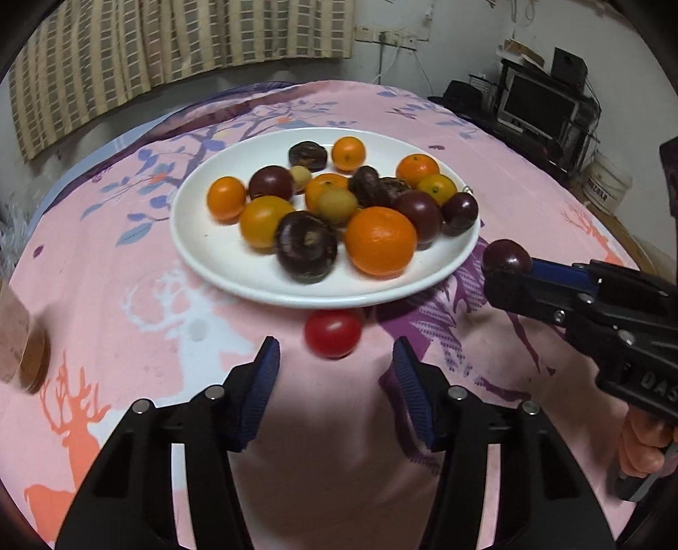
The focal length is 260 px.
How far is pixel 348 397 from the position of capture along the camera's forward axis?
127 mm

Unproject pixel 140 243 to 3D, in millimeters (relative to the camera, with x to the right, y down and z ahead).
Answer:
(-181, -33, 191)

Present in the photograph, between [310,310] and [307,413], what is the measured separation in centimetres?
6.3

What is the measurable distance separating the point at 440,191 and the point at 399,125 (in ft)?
1.000

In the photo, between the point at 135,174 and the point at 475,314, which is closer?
the point at 475,314

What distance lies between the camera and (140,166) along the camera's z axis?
11.48 inches

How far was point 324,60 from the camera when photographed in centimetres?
80.9

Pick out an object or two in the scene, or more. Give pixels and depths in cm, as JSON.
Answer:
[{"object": "red cherry tomato", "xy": [334, 333], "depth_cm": 13.1}, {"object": "plate", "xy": [191, 237], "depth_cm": 16.7}]

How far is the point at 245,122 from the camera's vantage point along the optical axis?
1.206ft

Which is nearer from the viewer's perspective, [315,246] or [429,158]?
[315,246]

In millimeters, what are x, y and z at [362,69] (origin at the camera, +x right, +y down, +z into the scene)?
(123, -944, 890)

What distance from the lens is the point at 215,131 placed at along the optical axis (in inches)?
13.70

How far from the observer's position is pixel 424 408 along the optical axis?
0.245 feet

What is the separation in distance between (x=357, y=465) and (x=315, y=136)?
0.318 metres

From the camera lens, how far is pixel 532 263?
0.105m

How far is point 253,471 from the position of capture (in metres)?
0.098

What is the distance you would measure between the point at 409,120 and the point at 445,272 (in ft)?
1.422

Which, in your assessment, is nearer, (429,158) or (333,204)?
(333,204)
